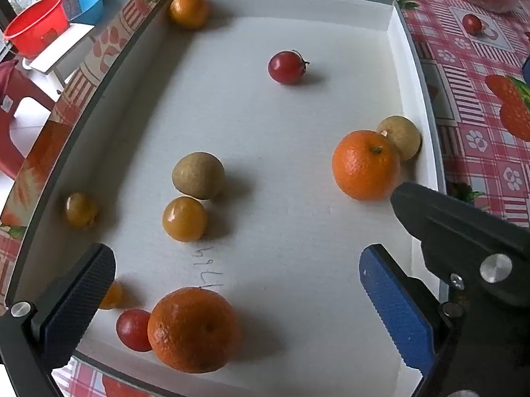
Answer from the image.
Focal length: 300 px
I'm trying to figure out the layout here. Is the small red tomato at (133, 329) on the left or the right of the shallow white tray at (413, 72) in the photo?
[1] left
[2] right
[1]
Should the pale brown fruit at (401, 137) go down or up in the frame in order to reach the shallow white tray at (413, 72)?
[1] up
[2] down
[1]
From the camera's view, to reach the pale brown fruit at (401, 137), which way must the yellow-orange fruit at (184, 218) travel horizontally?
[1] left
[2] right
[2]
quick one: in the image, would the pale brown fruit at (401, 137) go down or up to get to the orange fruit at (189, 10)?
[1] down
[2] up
[2]
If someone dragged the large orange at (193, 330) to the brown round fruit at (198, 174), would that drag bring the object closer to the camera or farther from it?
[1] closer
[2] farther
[2]
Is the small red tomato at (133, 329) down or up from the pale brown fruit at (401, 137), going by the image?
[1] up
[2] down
[2]
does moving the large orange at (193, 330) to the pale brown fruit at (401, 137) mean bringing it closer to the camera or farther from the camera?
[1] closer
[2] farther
[2]
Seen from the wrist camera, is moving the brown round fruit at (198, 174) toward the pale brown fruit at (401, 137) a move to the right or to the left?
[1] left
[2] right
[2]
